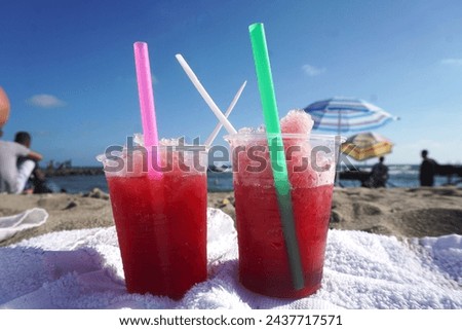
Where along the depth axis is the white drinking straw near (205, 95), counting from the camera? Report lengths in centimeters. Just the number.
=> 44.7
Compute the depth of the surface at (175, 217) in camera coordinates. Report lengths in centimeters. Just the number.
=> 43.2
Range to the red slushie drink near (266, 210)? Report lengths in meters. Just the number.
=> 0.433
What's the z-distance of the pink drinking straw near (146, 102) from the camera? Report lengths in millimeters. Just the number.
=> 426
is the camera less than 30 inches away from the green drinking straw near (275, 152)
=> Yes
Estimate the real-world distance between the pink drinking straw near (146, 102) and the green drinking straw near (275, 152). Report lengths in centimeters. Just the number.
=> 10.7
